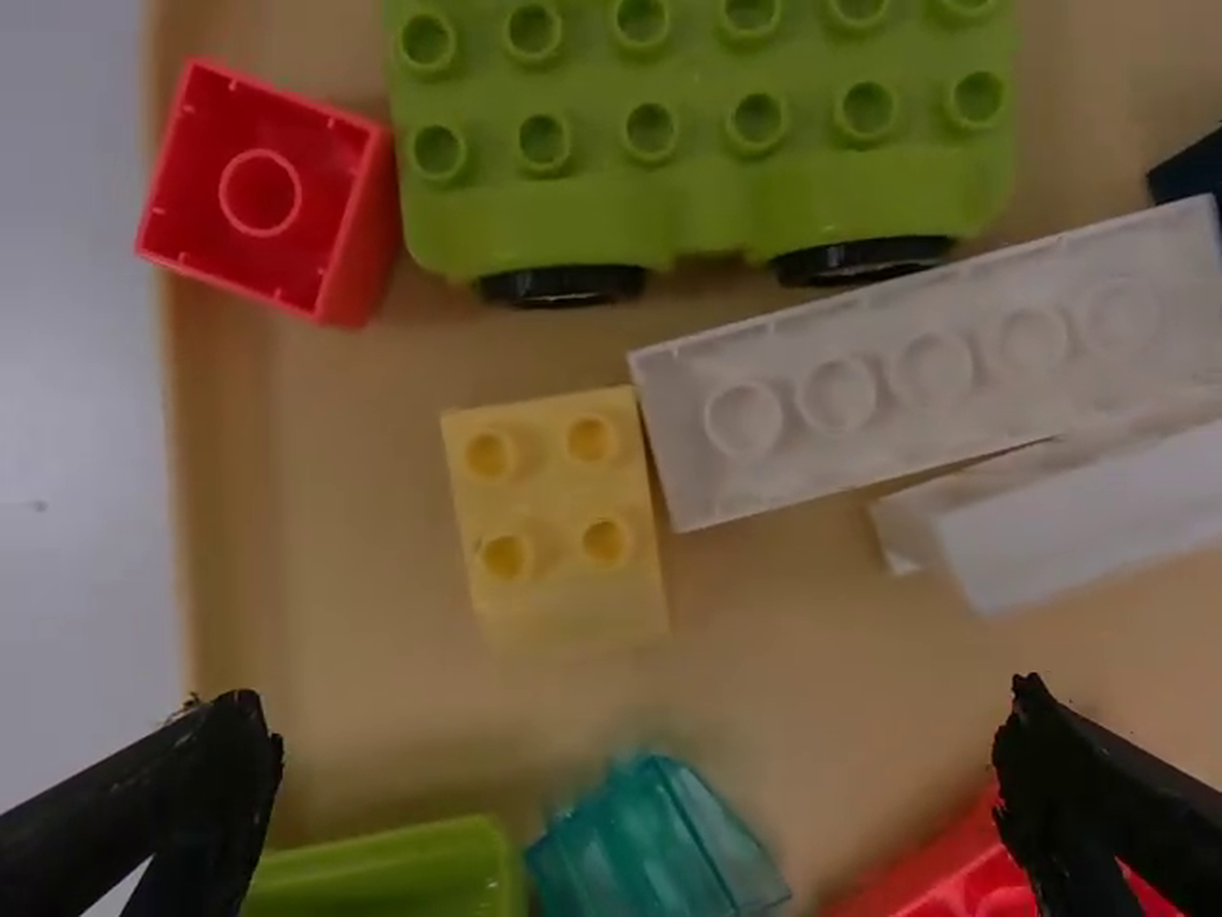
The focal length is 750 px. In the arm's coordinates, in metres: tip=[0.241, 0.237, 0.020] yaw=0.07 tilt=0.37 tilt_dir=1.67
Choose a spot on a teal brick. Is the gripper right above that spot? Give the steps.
Teal brick: pixel (661, 841)
Going straight down, the gripper lands at: (633, 649)
Offset right in the picture ≈ 0.005 m
Offset up in the picture ≈ -0.039 m
Picture right, in the arm's axes = (cos(yaw), sin(yaw)) = (cos(0.07), sin(0.07)) = (0.998, 0.070)
Picture up, in the arm's axes = (-sin(yaw), cos(yaw)) = (-0.070, 0.998)
Move = offset right × picture right + offset up × picture up = 0.005 × (0.998, 0.070) + (-0.039) × (-0.070, 0.998) = (0.008, -0.039) m
New position = tip + move = (0.241, 0.237) + (0.008, -0.039) = (0.249, 0.198) m
Distance to move = √(0.008² + (-0.039)²) = 0.040 m
Lined up (within 0.02 m)? 0.040 ≥ 0.02, so no
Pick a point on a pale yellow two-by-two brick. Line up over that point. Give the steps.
Pale yellow two-by-two brick: pixel (558, 514)
Going straight down, the gripper lands at: (633, 649)
Offset right in the picture ≈ -0.012 m
Offset up in the picture ≈ 0.025 m
Picture right, in the arm's axes = (cos(yaw), sin(yaw)) = (cos(0.07), sin(0.07)) = (0.998, 0.070)
Picture up, in the arm's axes = (-sin(yaw), cos(yaw)) = (-0.070, 0.998)
Move = offset right × picture right + offset up × picture up = -0.012 × (0.998, 0.070) + 0.025 × (-0.070, 0.998) = (-0.014, 0.024) m
New position = tip + move = (0.241, 0.237) + (-0.014, 0.024) = (0.227, 0.261) m
Distance to move = √((-0.014)² + 0.024²) = 0.028 m
Lined up to begin with (within 0.02 m)? 0.028 ≥ 0.02, so no
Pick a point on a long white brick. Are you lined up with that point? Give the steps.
Long white brick: pixel (915, 362)
Going straight down, the gripper lands at: (633, 649)
Offset right in the picture ≈ 0.048 m
Offset up in the picture ≈ 0.049 m
Picture right, in the arm's axes = (cos(yaw), sin(yaw)) = (cos(0.07), sin(0.07)) = (0.998, 0.070)
Picture up, in the arm's axes = (-sin(yaw), cos(yaw)) = (-0.070, 0.998)
Move = offset right × picture right + offset up × picture up = 0.048 × (0.998, 0.070) + 0.049 × (-0.070, 0.998) = (0.044, 0.052) m
New position = tip + move = (0.241, 0.237) + (0.044, 0.052) = (0.285, 0.289) m
Distance to move = √(0.044² + 0.052²) = 0.068 m
Lined up (within 0.02 m)? 0.068 ≥ 0.02, so no
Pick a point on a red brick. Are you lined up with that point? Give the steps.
Red brick: pixel (268, 193)
Going straight down, the gripper lands at: (633, 649)
Offset right in the picture ≈ -0.061 m
Offset up in the picture ≈ 0.077 m
Picture right, in the arm's axes = (cos(yaw), sin(yaw)) = (cos(0.07), sin(0.07)) = (0.998, 0.070)
Picture up, in the arm's axes = (-sin(yaw), cos(yaw)) = (-0.070, 0.998)
Move = offset right × picture right + offset up × picture up = -0.061 × (0.998, 0.070) + 0.077 × (-0.070, 0.998) = (-0.066, 0.073) m
New position = tip + move = (0.241, 0.237) + (-0.066, 0.073) = (0.175, 0.310) m
Distance to move = √((-0.066)² + 0.073²) = 0.098 m
Lined up (within 0.02 m)? 0.098 ≥ 0.02, so no
